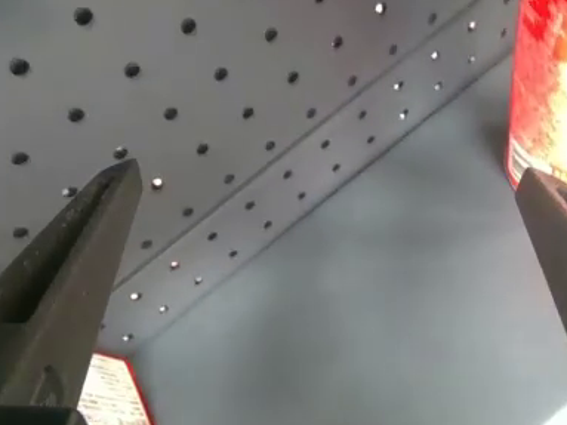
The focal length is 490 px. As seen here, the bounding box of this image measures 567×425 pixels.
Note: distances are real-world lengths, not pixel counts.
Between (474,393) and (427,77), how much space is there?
0.516 feet

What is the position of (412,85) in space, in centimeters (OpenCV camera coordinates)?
(6.8, -6.7, 25.3)

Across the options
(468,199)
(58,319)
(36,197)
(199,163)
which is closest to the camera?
(58,319)

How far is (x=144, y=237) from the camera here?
22.2 cm

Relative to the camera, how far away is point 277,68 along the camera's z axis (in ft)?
0.655

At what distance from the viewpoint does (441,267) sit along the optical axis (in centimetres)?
24.3

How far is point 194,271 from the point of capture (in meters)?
0.256

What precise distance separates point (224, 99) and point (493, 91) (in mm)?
168

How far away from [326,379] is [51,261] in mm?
173

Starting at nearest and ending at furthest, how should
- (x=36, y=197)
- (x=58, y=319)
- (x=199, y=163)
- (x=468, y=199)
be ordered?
(x=58, y=319) < (x=36, y=197) < (x=199, y=163) < (x=468, y=199)

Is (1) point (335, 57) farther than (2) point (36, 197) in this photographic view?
Yes

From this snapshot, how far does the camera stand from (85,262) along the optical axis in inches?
3.71

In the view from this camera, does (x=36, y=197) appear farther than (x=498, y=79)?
No

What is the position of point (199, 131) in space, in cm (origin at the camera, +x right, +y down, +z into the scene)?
(-3.4, -3.3, 19.9)

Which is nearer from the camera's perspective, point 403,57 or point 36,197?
point 36,197

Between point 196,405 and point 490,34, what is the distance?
25.0 centimetres

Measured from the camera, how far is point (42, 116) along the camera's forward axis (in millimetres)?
159

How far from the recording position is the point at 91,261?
0.098 m

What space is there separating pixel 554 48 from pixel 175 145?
13.9 centimetres

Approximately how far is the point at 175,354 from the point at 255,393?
5.1 centimetres

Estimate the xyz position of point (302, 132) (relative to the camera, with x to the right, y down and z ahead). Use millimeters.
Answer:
(10, -38, 232)

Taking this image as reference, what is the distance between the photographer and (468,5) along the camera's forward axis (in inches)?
9.25

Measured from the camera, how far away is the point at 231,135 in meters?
0.210
